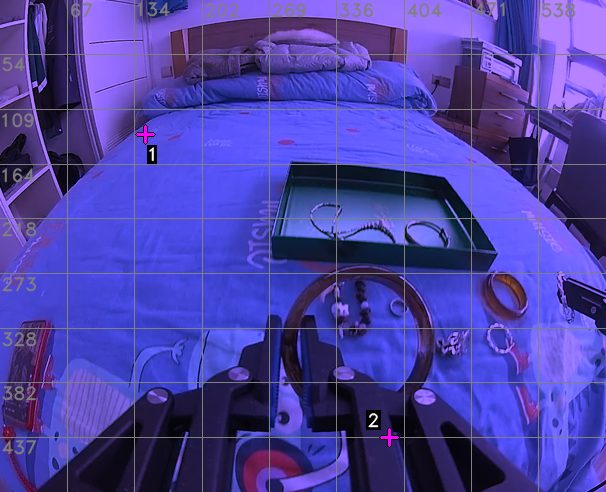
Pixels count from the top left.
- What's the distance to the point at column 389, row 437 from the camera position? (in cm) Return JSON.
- {"estimate_cm": 4.7}
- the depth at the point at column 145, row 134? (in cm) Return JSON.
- {"estimate_cm": 80.3}
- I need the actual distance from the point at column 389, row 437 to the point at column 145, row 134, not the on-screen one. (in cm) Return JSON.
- {"estimate_cm": 107.7}
